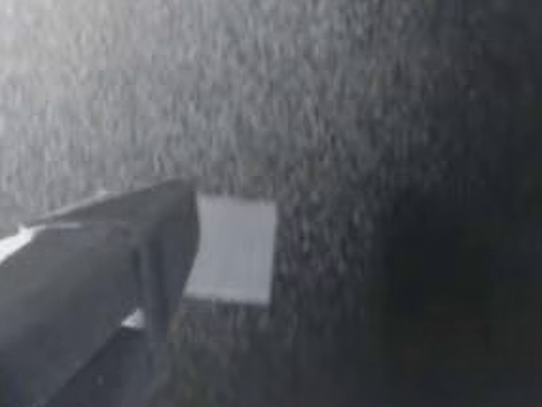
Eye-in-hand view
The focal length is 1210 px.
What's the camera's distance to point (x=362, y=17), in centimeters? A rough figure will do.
~21 cm
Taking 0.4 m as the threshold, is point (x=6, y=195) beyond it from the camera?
no
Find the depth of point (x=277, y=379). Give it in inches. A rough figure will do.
~9 in
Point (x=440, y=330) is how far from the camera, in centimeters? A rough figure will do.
~22 cm
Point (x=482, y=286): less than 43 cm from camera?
yes
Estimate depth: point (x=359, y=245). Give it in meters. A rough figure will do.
~0.22 m
